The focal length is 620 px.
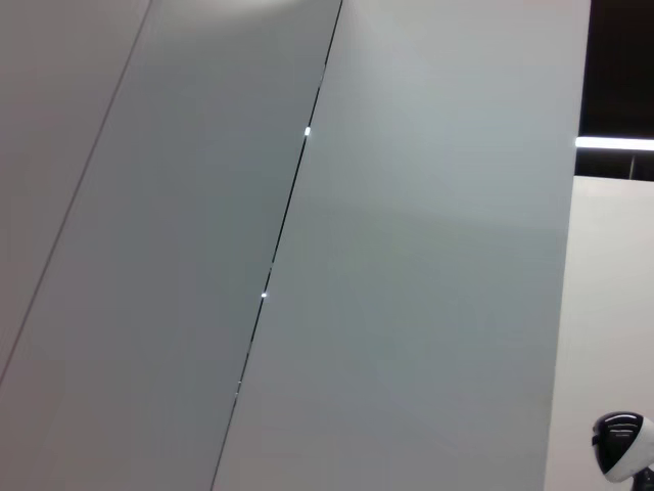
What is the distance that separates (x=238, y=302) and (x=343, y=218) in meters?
0.207

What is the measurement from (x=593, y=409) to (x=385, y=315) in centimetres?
185.8

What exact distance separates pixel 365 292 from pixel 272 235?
0.545 ft

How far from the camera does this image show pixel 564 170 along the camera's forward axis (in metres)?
0.882

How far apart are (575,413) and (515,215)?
5.864ft

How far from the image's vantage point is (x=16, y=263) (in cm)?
49.5

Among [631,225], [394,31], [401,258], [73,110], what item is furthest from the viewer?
[631,225]

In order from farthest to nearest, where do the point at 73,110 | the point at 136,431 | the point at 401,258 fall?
the point at 401,258, the point at 136,431, the point at 73,110

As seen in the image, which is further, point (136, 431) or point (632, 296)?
point (632, 296)

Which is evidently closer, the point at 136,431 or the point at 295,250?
the point at 136,431

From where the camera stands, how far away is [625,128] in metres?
3.565

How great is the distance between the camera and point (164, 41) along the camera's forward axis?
64.7cm

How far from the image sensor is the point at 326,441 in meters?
0.810

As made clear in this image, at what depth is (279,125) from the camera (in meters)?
0.919

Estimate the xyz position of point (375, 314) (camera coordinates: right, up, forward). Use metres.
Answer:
(0.077, -0.092, 0.861)

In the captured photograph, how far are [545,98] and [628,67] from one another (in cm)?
290.1

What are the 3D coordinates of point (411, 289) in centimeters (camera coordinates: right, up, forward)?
(12.7, -5.8, 86.4)

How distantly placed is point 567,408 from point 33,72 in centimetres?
234.3

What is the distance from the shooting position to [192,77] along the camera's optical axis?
699mm

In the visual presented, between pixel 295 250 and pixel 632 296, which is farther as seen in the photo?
pixel 632 296

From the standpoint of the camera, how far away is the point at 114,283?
0.607m

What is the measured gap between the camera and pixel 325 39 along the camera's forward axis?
106.1cm

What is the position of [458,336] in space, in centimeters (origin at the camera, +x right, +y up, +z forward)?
(18.2, -11.6, 82.2)
